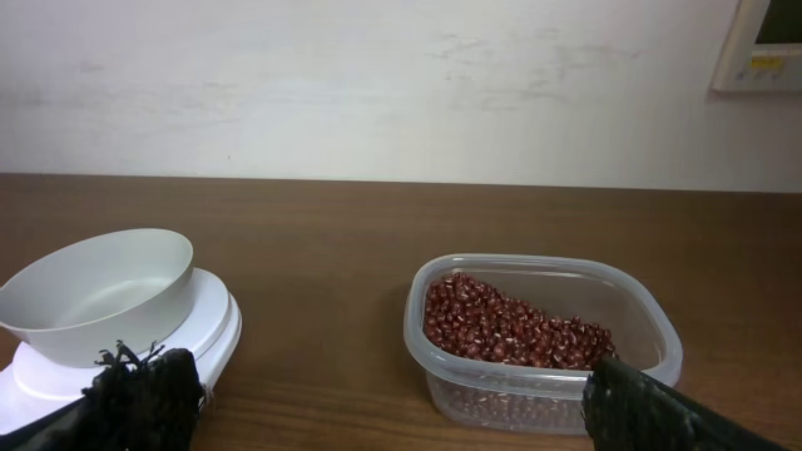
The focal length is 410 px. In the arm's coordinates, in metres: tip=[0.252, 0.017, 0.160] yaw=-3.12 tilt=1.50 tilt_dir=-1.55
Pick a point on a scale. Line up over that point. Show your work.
Scale: at (43, 383)
Where the gripper would land: below the picture
Offset right in the picture ≈ -0.239 m
Offset up in the picture ≈ 0.116 m
Picture right, in the arm's axes = (cos(yaw), sin(yaw)) = (cos(-3.12), sin(-3.12)) = (-1.000, -0.022)
Picture up, in the arm's axes = (-sin(yaw), cos(yaw)) = (0.022, -1.000)
Move = offset right * picture right + offset up * picture up = -0.239 * (-1.000, -0.022) + 0.116 * (0.022, -1.000) = (0.242, -0.111) m
Goal = tip + move = (0.252, 0.017) + (0.242, -0.111) = (0.494, -0.094) m
Distance to move = sqrt(0.242^2 + (-0.111)^2) = 0.266 m
Lined up before moving (within 0.02 m)? 0.266 >= 0.02, so no
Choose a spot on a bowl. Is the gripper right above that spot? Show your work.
Bowl: at (93, 296)
Where the gripper would land: below the picture
Offset right in the picture ≈ -0.252 m
Offset up in the picture ≈ 0.191 m
Picture right, in the arm's axes = (cos(yaw), sin(yaw)) = (cos(-3.12), sin(-3.12)) = (-1.000, -0.022)
Picture up, in the arm's axes = (-sin(yaw), cos(yaw)) = (0.022, -1.000)
Move = offset right * picture right + offset up * picture up = -0.252 * (-1.000, -0.022) + 0.191 * (0.022, -1.000) = (0.256, -0.185) m
Goal = tip + move = (0.252, 0.017) + (0.256, -0.185) = (0.508, -0.168) m
Distance to move = sqrt(0.256^2 + (-0.185)^2) = 0.316 m
Lined up (within 0.02 m)? 0.316 >= 0.02, so no
